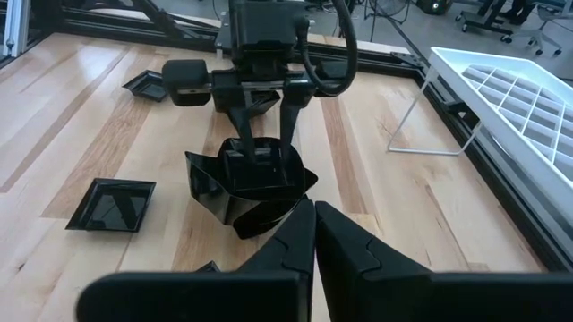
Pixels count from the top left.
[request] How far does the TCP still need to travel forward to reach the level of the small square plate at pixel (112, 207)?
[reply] 159mm from the fingertips.
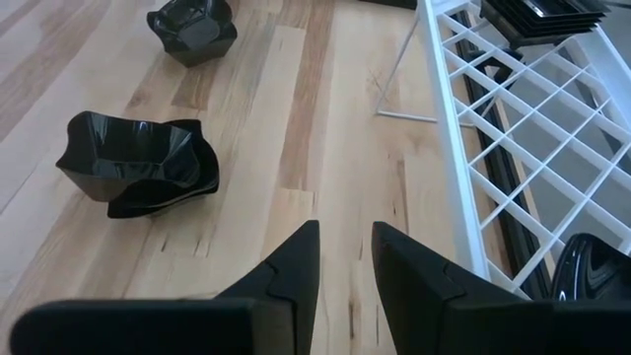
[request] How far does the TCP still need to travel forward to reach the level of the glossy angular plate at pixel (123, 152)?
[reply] 143mm from the fingertips.
